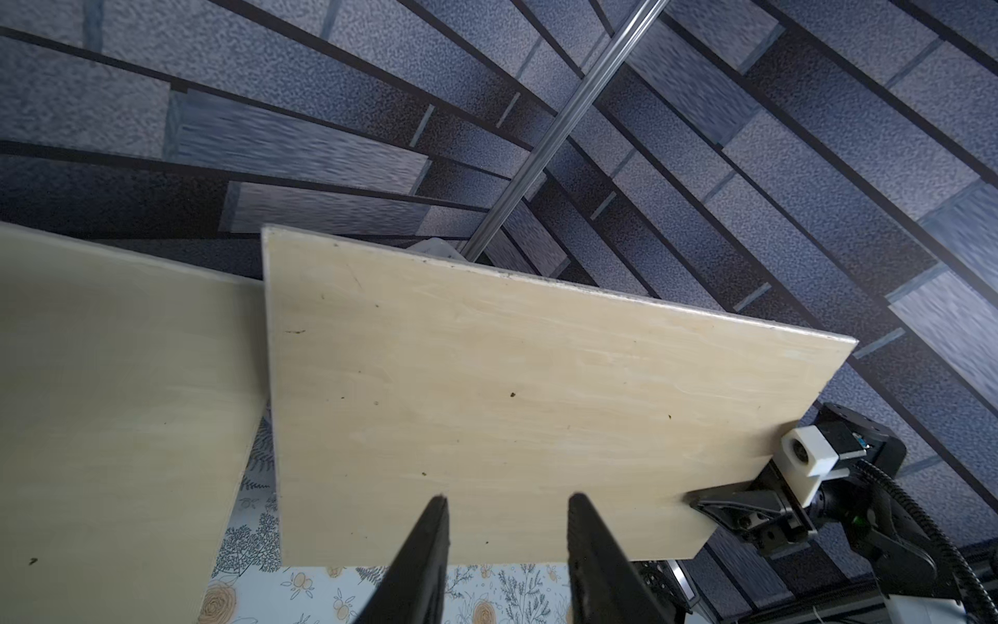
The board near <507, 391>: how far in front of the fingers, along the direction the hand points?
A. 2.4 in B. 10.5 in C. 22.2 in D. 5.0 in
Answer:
D
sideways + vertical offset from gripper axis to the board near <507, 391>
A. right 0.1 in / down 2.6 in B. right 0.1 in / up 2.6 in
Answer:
A
